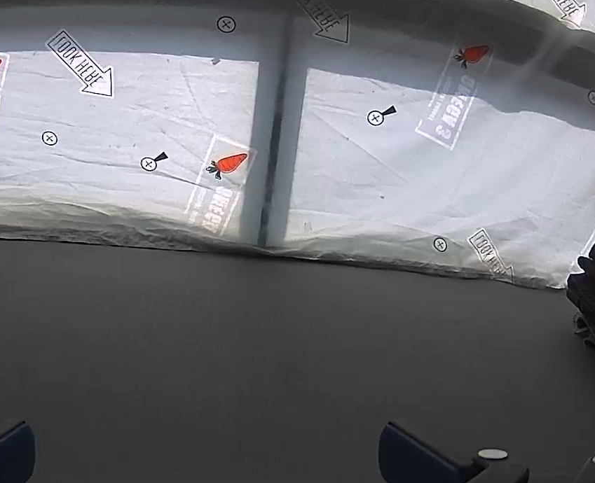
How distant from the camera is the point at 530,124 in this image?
0.93 m

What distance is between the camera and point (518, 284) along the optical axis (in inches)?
41.34

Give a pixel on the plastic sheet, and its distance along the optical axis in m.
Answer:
(137, 127), 0.866 m

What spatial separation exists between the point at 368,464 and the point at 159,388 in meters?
0.25

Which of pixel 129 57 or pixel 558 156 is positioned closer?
pixel 129 57

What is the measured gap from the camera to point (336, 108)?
0.89 meters

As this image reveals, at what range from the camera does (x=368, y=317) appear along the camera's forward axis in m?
0.81

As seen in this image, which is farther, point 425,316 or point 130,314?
point 425,316

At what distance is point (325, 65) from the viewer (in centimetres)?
85.2

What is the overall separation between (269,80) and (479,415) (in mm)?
608

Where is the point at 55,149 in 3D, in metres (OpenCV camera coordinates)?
(-0.429, -0.176, 0.868)

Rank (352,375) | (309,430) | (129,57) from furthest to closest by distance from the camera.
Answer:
1. (129,57)
2. (352,375)
3. (309,430)

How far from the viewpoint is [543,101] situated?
0.92m

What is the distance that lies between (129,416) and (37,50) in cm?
64.3

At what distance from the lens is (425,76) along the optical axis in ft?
2.87

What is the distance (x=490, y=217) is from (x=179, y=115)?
63.4cm

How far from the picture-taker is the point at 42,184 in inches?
35.30

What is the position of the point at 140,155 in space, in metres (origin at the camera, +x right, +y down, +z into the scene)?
(-0.272, -0.157, 0.890)
